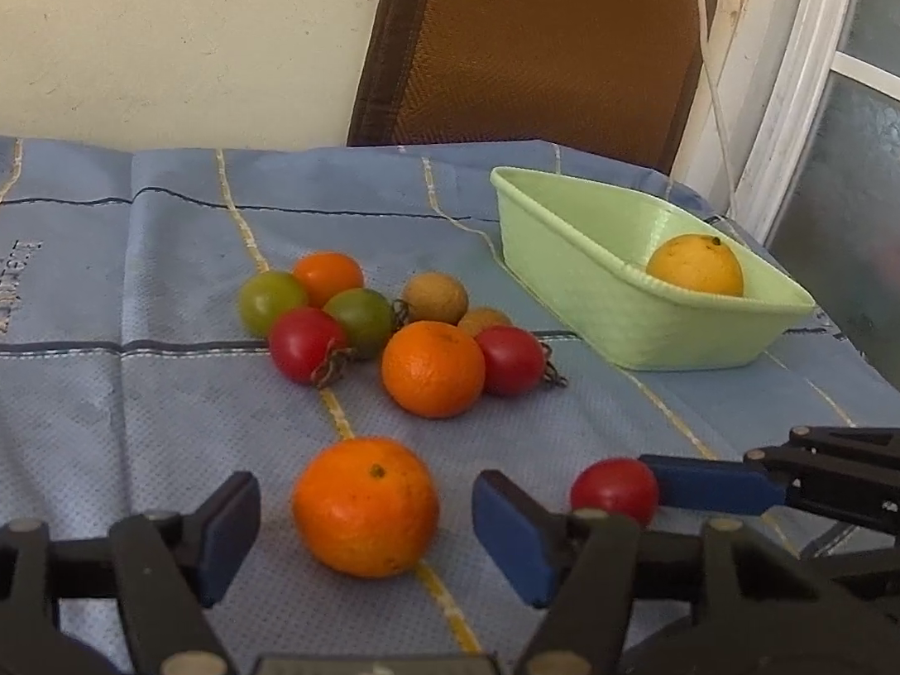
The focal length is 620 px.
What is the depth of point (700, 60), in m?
0.554
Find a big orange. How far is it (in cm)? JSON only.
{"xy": [366, 498], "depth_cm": 13.7}
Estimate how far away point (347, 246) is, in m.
0.342
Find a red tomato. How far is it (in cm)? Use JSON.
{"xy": [619, 483], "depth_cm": 17.7}
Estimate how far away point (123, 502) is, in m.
0.159
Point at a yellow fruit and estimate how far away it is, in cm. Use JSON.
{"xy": [701, 263], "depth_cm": 31.3}
